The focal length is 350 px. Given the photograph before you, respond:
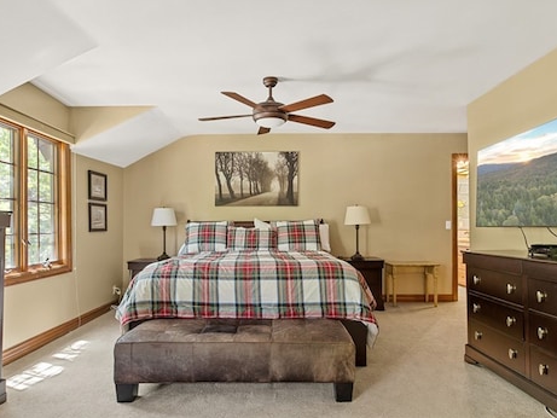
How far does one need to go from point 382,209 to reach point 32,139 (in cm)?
432

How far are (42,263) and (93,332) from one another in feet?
2.85

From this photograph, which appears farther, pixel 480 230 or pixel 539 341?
pixel 480 230

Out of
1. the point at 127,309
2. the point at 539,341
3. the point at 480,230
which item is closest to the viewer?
the point at 539,341

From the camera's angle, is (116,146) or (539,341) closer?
(539,341)

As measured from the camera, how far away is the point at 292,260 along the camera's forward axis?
10.3ft

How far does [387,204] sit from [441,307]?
5.10ft

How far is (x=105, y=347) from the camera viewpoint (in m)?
3.20

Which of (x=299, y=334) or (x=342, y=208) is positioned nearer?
(x=299, y=334)

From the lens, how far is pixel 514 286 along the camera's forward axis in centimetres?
235

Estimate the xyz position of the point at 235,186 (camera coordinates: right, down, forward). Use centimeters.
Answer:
(-63, -32, 513)

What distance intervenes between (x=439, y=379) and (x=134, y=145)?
13.8ft

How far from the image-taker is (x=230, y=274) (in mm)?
2786

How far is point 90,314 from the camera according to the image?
4128 mm

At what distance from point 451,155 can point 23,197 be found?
5243 mm

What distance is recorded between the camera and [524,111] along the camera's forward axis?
9.82 feet

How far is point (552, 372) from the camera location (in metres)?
2.03

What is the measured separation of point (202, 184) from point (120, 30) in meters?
2.89

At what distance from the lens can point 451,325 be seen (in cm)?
390

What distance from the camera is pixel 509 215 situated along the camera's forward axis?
9.14ft

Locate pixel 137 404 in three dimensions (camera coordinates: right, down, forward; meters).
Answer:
(-0.88, 1.21, 2.16)

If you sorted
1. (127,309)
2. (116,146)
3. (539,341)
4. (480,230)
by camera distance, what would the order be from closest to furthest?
(539,341), (127,309), (480,230), (116,146)

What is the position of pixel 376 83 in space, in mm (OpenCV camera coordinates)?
(925, -1180, 3395)
